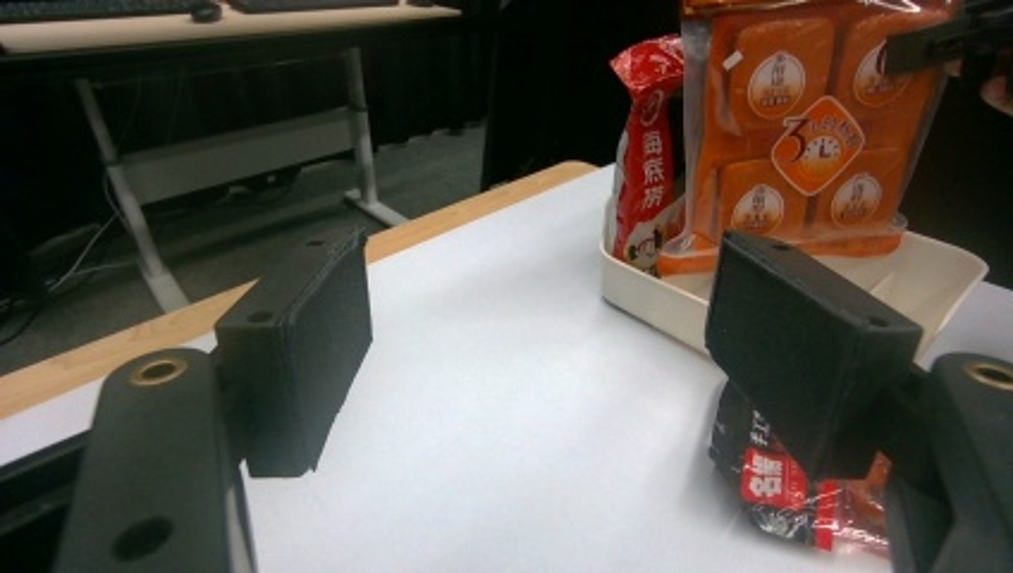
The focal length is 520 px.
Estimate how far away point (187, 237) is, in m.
1.81
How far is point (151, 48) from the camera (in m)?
0.90
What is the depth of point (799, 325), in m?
0.08
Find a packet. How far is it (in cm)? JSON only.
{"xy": [806, 125], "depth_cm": 32.0}
